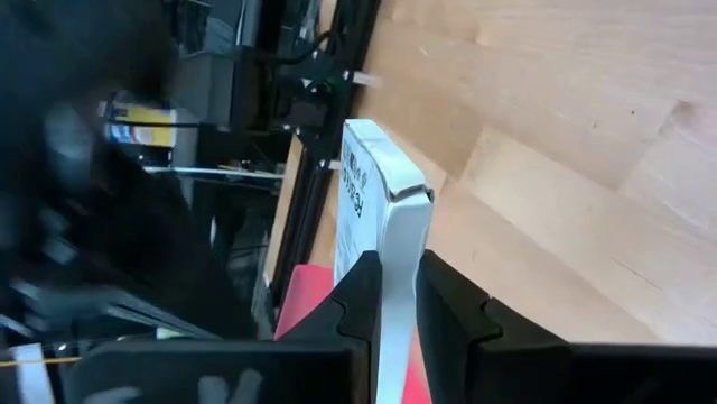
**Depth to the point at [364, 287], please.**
Around 0.079 m

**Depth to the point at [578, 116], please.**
Around 0.199 m

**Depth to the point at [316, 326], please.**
Around 0.063 m

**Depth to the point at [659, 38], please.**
Around 0.168 m

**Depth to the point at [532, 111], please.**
Around 0.223 m

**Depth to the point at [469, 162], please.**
Around 0.268 m

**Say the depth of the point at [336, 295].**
Around 0.075 m

